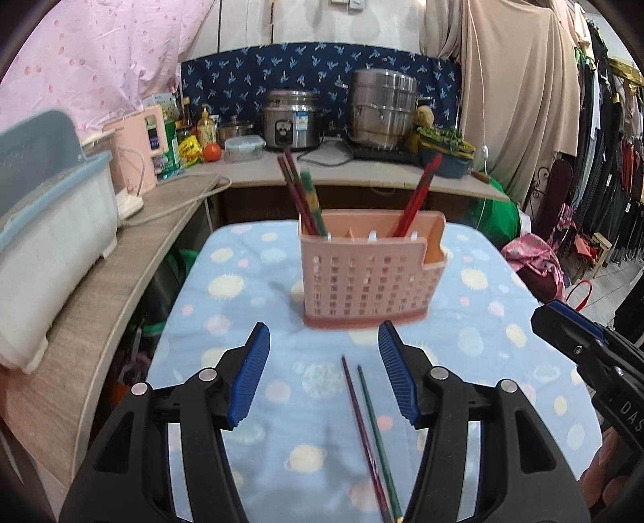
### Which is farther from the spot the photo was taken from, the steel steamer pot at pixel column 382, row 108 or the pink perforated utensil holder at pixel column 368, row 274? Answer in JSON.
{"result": "steel steamer pot"}

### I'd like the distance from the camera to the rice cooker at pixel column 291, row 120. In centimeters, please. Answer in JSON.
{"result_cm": 83.5}

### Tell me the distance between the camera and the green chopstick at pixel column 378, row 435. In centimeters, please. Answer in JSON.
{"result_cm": 21.6}

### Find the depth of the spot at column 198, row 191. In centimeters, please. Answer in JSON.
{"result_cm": 55.2}

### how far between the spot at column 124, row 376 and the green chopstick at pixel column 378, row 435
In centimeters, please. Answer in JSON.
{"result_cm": 57.8}

